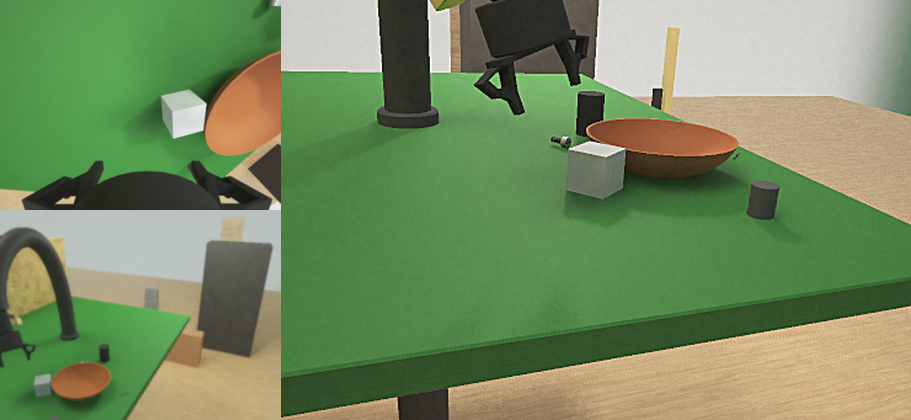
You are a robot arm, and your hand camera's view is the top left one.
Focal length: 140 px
**Estimate the camera's range to the spot at pixel [218, 172].
Options: 88 centimeters | 37 centimeters | 57 centimeters**
37 centimeters

**The bowl at [260, 101] is further than the spot at pixel [91, 113] by how much?
Options: 5 centimeters | 1 centimeter | 9 centimeters | 3 centimeters**
5 centimeters

**Give me the depth of the block at [183, 113].
Options: 18 centimeters | 2 centimeters | 4 centimeters | 9 centimeters**
18 centimeters

**What's the length of the vector from the block at [183, 113] to the bowl at [260, 101]?
Options: 19 centimeters | 9 centimeters | 5 centimeters | 38 centimeters**
19 centimeters

**If you measured straight from the spot at pixel [218, 172] to the spot at pixel [22, 46] with a ruler, what would you get?
Options: 46 centimeters | 19 centimeters | 12 centimeters | 30 centimeters**
46 centimeters

**Which is farther out, the spot at pixel [9, 73] or the spot at pixel [257, 150]?
Options: the spot at pixel [257, 150] | the spot at pixel [9, 73]**
the spot at pixel [257, 150]

**What's farther from the viewpoint: the spot at pixel [196, 143] or the spot at pixel [22, 46]?
Options: the spot at pixel [22, 46] | the spot at pixel [196, 143]**
the spot at pixel [196, 143]

**How far does the camera sit from the spot at pixel [122, 77]?
Options: 10 centimeters | 19 centimeters**
19 centimeters

